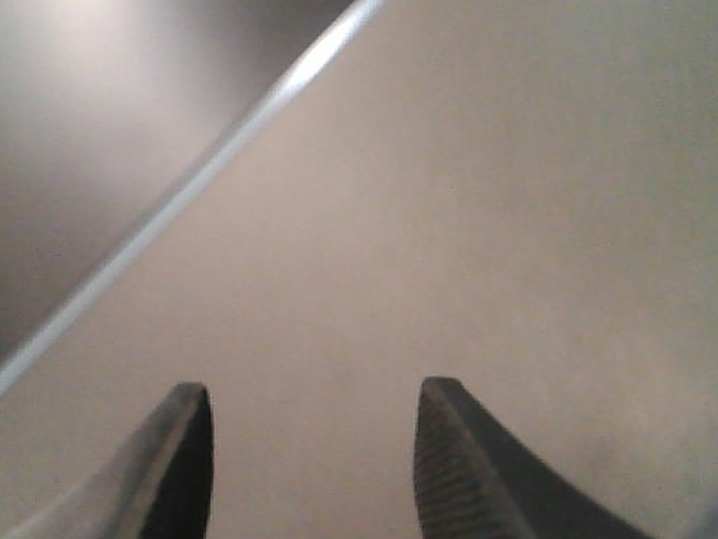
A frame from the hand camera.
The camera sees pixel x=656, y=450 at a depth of 29.7 centimetres.
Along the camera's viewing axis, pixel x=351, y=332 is 34.2 centimetres out.
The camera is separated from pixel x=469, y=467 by 9.6 centimetres.
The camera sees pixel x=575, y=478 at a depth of 36.6 centimetres.
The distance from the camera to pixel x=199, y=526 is 10.8 centimetres.
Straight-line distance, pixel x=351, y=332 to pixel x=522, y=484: 25.6 centimetres.
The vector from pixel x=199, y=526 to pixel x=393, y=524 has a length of 20.9 centimetres.
